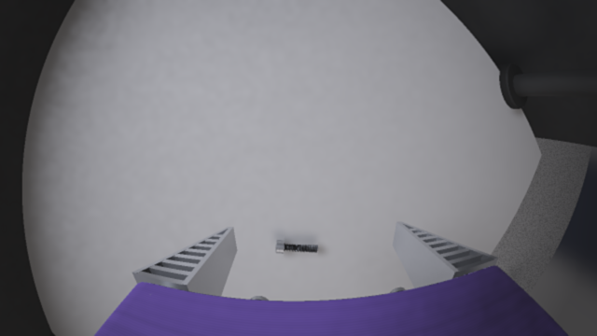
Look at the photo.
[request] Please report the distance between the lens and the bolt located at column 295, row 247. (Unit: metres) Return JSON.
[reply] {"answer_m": 0.282}
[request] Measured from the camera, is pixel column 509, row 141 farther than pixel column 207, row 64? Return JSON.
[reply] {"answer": true}
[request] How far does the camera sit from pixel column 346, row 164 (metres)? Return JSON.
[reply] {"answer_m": 0.277}
